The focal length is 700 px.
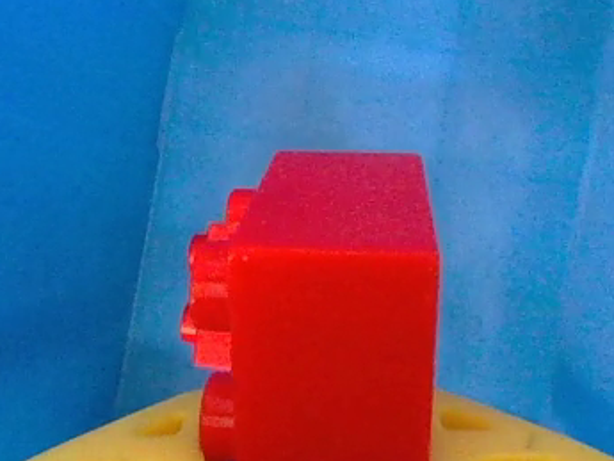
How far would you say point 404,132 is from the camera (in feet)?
0.669

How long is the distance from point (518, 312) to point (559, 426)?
32mm

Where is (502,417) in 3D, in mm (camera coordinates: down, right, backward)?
(22, 23, -83)

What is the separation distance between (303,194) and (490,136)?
5.41 inches

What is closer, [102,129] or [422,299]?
[422,299]

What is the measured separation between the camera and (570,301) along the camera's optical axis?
0.195 m

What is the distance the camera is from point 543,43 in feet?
0.648

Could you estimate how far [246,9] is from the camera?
0.207 meters

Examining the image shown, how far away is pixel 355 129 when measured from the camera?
205mm

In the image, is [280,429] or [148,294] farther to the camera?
[148,294]

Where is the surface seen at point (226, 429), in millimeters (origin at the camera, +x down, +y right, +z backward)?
(20, -8, -74)

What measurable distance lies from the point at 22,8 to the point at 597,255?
0.147 meters

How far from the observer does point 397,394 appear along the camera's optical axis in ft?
0.216

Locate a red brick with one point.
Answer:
(331, 324)

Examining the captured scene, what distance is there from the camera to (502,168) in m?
0.202

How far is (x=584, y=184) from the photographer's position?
0.646 ft

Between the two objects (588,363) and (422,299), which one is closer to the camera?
(422,299)

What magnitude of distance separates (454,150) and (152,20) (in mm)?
94
